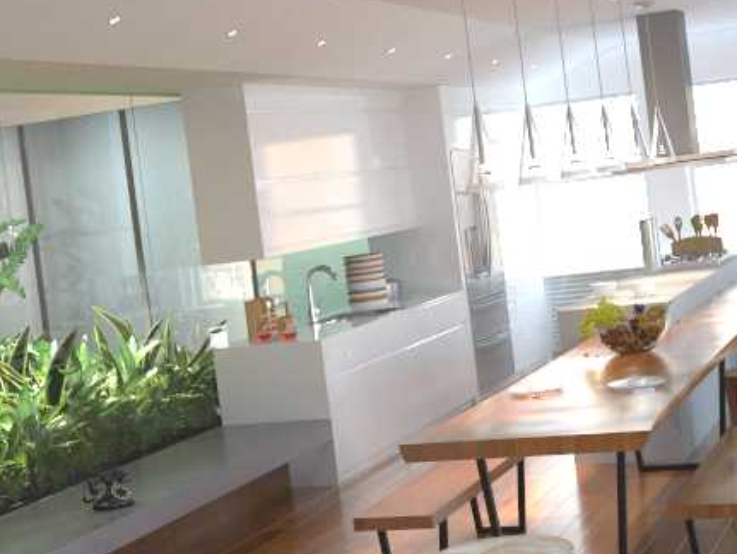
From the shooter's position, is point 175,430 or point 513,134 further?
point 513,134

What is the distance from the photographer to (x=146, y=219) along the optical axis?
8089 mm

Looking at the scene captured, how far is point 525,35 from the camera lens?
401 inches

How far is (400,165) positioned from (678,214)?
10.4 feet

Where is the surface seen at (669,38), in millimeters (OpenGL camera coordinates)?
(1983, 1571, -9893)

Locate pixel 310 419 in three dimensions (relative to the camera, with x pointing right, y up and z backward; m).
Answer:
(-0.32, -0.79, -8.43)

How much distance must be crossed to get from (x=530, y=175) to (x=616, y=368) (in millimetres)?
914

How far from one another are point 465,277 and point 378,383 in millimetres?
1880

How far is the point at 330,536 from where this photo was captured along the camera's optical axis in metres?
7.20

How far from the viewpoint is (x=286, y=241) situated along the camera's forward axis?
8719mm

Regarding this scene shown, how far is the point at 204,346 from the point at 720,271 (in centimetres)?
331

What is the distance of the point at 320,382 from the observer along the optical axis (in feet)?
27.5

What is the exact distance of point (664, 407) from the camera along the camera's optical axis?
5379 mm

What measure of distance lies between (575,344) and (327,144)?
2.24 m

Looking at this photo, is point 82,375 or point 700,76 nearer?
point 82,375

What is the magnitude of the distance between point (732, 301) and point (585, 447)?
3857 millimetres

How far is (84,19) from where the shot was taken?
228 inches

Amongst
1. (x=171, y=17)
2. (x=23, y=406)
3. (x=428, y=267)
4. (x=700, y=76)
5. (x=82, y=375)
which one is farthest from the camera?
(x=700, y=76)

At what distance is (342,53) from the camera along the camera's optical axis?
830 cm

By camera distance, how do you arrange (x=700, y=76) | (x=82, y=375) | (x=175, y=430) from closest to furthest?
1. (x=82, y=375)
2. (x=175, y=430)
3. (x=700, y=76)

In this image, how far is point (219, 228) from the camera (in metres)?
8.52

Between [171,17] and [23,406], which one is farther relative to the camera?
[23,406]

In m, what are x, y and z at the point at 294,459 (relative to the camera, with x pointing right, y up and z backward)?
(-0.41, -1.01, -8.49)
